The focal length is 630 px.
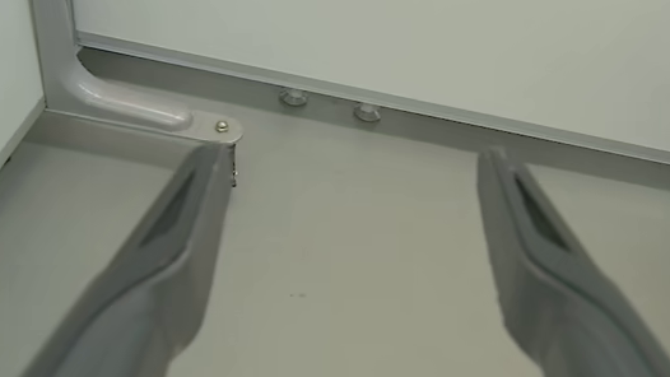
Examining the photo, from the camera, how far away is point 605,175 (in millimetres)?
826

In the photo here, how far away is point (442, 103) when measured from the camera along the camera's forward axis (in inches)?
30.60

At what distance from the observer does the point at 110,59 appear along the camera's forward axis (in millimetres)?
779

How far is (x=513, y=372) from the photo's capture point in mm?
585

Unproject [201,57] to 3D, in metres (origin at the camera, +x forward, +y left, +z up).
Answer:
(0.758, 0.162, 0.160)

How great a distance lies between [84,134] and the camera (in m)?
0.682

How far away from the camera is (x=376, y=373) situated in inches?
21.74

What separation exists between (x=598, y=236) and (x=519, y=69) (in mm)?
216

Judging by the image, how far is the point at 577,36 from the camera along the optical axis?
2.293 ft

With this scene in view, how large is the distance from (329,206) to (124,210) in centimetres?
20.9

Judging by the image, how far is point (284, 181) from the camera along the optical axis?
0.690 metres

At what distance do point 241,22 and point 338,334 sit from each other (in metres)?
0.376

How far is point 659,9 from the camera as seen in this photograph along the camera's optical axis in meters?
0.669

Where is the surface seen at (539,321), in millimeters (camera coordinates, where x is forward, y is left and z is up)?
(87, -28, -18)

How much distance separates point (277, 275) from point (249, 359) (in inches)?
3.42

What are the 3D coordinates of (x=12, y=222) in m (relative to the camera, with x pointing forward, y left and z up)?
(0.586, 0.300, -0.031)

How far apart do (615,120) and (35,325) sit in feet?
2.204

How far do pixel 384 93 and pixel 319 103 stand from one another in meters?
0.087
